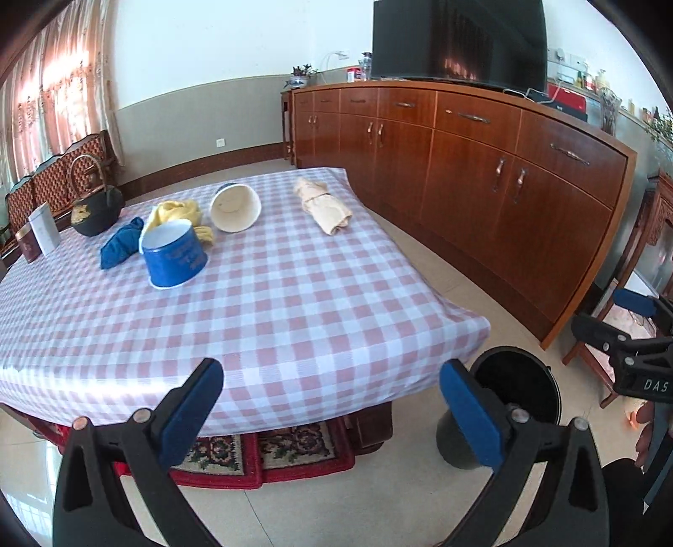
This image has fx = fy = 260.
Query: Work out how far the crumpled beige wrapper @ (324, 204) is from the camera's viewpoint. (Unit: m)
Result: I'd estimate 0.344 m.
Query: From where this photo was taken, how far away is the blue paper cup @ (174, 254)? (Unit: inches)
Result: Somewhere near 9.7 in.
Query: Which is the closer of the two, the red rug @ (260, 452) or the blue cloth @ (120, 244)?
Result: Pretty sure it's the blue cloth.
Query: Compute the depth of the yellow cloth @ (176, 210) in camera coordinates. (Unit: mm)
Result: Around 312 mm.
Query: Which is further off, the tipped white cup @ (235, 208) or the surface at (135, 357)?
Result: The tipped white cup @ (235, 208) sits farther back.
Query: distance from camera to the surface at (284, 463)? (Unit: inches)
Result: Looks like 16.1 in.
